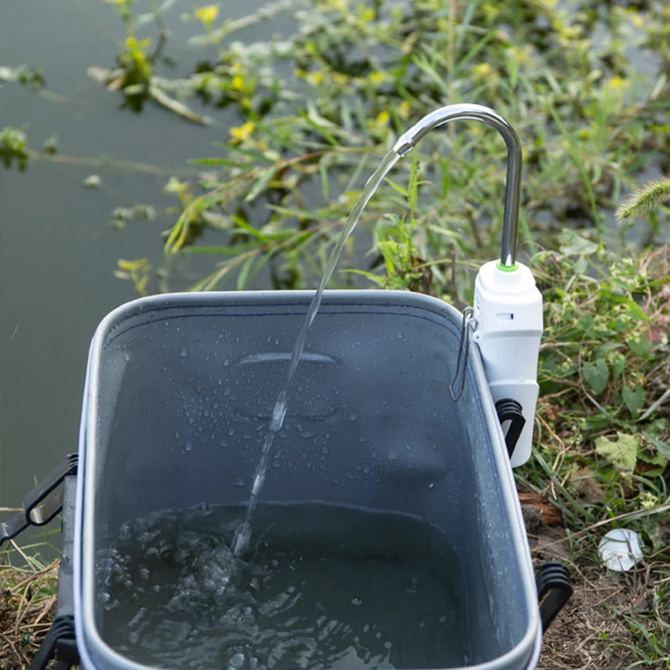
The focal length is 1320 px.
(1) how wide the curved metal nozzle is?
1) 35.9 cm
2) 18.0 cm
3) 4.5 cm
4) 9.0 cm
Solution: 4
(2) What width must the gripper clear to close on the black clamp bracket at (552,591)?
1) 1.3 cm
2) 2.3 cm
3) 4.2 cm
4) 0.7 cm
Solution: 2
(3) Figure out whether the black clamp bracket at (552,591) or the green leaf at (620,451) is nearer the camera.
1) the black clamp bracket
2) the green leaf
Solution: 1
